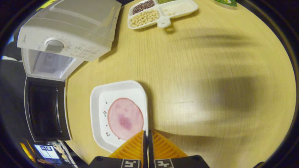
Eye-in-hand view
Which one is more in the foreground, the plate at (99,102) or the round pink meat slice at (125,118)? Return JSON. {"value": "round pink meat slice"}
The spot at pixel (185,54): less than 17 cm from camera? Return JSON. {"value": true}
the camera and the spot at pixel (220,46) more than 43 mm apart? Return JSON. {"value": true}
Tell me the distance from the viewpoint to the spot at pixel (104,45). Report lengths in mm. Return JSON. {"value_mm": 178}
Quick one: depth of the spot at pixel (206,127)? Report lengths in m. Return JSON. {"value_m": 0.101}
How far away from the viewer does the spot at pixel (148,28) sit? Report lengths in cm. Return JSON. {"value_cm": 17.4}
